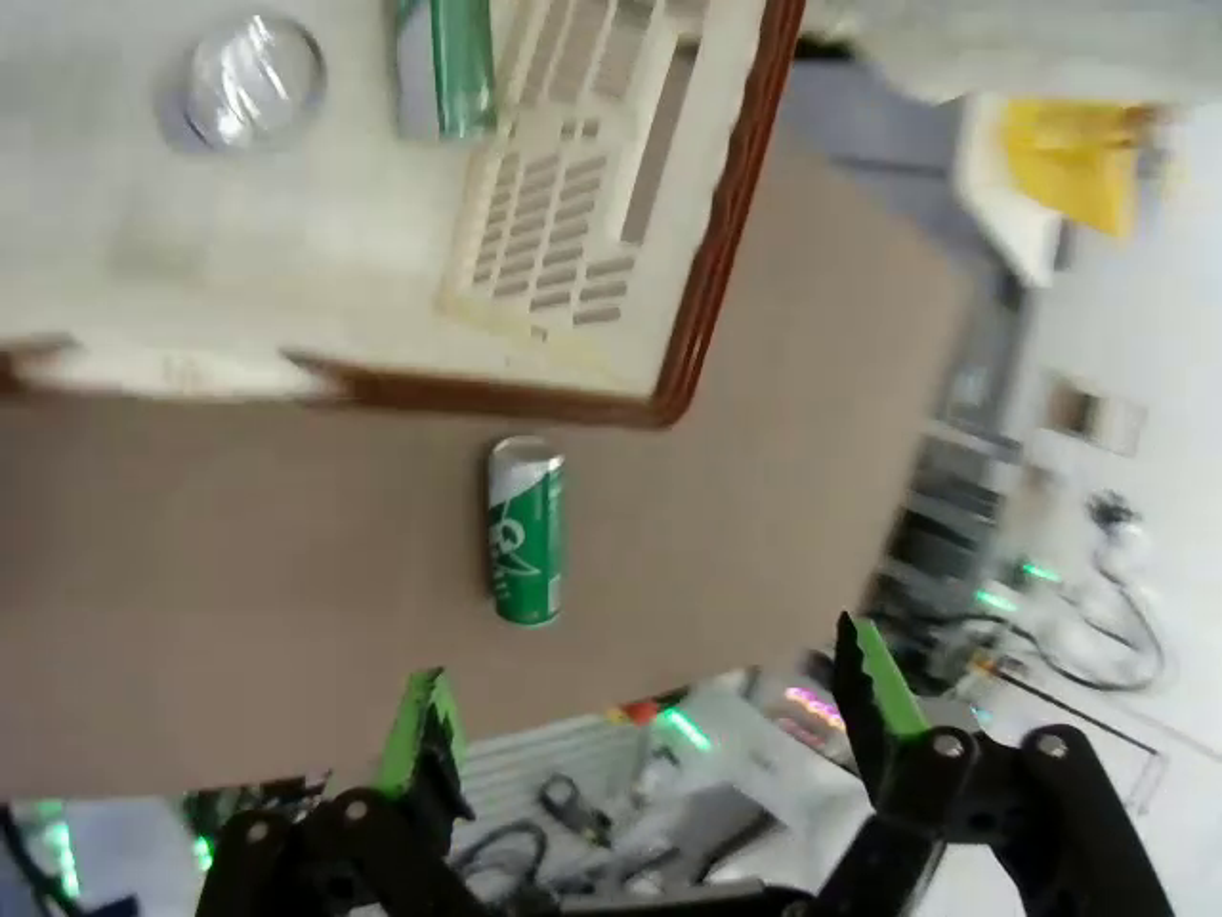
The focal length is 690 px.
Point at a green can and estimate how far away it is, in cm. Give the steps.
Pixel: (524, 532)
Edges: (524, 436), (524, 625)
Size in the image = 625 − 436 = 189 px
Real size ≈ 13.9 cm
Distance from the camera = focal length × real size ÷ size in the image = 690 × 13.9 ÷ 189 = 50.7 cm
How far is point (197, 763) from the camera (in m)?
0.41
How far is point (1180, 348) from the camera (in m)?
2.58
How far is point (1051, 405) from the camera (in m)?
2.14
